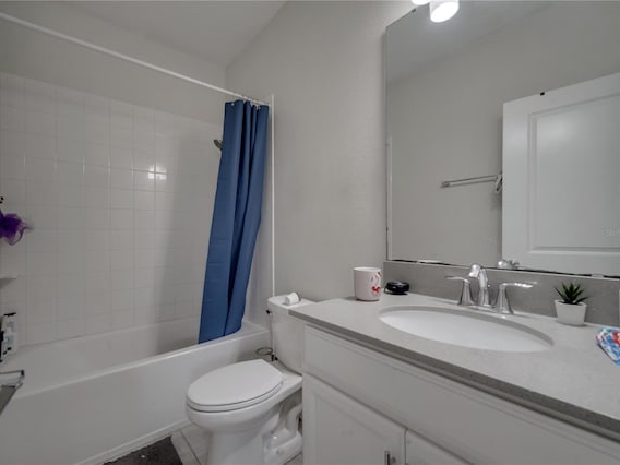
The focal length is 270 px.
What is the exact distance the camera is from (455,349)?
60cm

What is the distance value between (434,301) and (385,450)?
501 millimetres

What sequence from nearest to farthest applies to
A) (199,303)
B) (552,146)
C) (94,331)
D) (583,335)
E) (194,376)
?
(583,335) → (552,146) → (194,376) → (94,331) → (199,303)

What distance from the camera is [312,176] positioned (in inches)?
61.2

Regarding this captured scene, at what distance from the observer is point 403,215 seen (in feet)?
3.90

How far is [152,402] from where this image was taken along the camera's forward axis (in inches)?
52.4

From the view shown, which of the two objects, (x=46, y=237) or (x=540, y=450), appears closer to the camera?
(x=540, y=450)

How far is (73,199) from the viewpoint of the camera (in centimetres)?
169

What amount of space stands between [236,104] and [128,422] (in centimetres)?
183

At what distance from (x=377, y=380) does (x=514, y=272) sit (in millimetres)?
580

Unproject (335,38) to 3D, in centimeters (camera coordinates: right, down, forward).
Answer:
(13, -99, 141)

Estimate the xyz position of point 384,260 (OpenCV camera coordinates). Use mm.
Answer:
(326, 123, 1236)

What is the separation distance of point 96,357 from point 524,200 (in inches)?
94.2

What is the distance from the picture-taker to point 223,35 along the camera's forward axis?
1.95 metres

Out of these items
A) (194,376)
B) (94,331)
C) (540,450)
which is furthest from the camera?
(94,331)

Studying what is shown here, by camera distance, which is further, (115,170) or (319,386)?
(115,170)

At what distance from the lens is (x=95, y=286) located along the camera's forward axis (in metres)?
1.76

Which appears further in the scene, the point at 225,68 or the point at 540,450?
the point at 225,68

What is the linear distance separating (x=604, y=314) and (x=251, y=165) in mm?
1681

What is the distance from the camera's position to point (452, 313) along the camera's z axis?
0.90 m

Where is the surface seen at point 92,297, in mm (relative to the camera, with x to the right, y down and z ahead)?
(-1452, 431, 1745)

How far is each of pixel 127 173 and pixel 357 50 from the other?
169 cm

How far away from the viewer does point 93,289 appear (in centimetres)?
175
